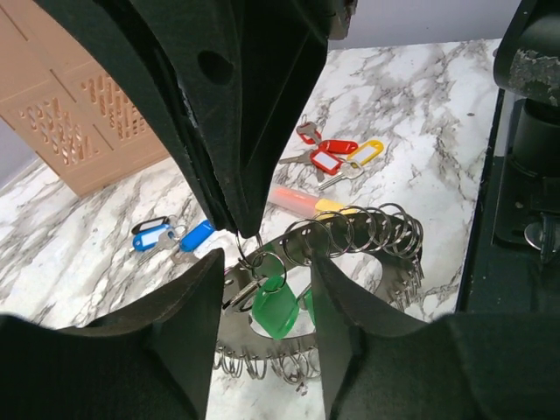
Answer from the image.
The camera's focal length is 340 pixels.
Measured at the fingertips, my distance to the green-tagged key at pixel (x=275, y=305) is 0.031 metres.
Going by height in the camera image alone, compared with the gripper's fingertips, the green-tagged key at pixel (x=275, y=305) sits lower.
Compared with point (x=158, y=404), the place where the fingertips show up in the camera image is higher.
